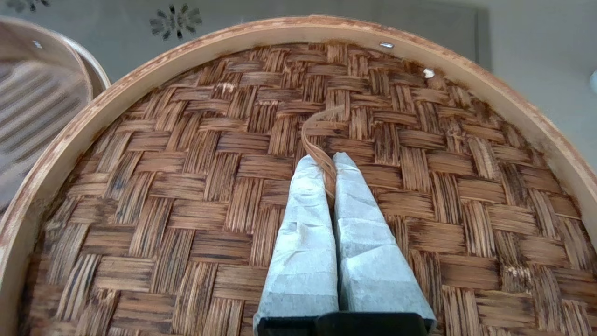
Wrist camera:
What's the distance from my viewpoint to the point at (400,131)?
A. 174 mm
B. 98 mm
A.
Let me check the distance from the point at (350,81) to the point at (124,142).
A. 85 mm
B. 139 mm
C. 52 mm
B.
Distance of the point at (493,172) from the lens?
A. 33 mm
B. 160 mm
C. 73 mm
B.
Depth ordering question: the point at (282,79) in front of the point at (191,225) relative to the camera?
A. No
B. Yes
A.
